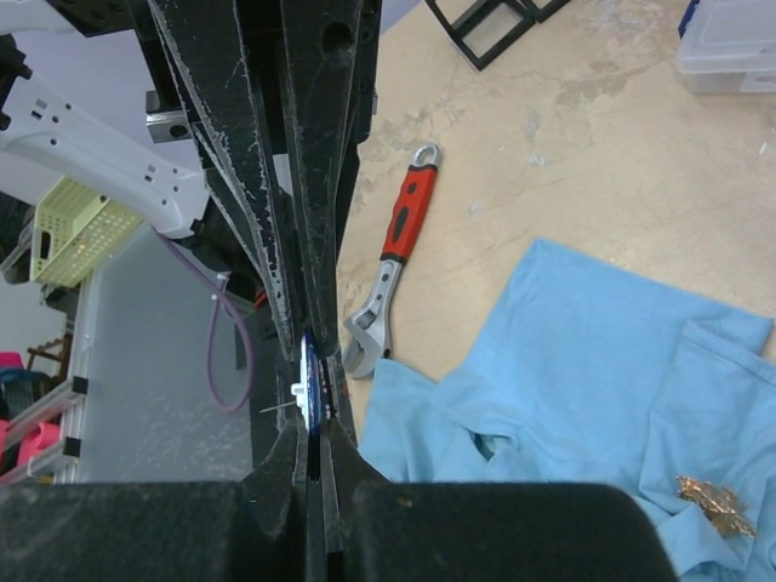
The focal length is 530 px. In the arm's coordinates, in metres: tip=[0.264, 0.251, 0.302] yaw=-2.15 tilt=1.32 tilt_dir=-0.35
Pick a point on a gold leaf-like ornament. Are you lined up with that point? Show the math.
Gold leaf-like ornament: pixel (718, 502)
Going straight down, the gripper lands at: (602, 511)
Gap right in the image ~ 0.066 m
Gap up in the image ~ -0.002 m
Image right, in the arm's axes = (cos(yaw), sin(yaw)) = (cos(-2.15), sin(-2.15)) = (-0.547, -0.837)
Image up, in the arm's axes = (-sin(yaw), cos(yaw)) = (0.837, -0.547)
Move = gap right * image right + gap up * image up = 0.066 * (-0.547, -0.837) + (-0.002) * (0.837, -0.547) = (-0.038, -0.054) m
New position = tip + move = (0.264, 0.251) + (-0.038, -0.054) = (0.226, 0.197) m
Length of the move = sqrt((-0.038)**2 + (-0.054)**2) = 0.066 m
Lined up (within 0.02 m)? 0.066 >= 0.02, so no
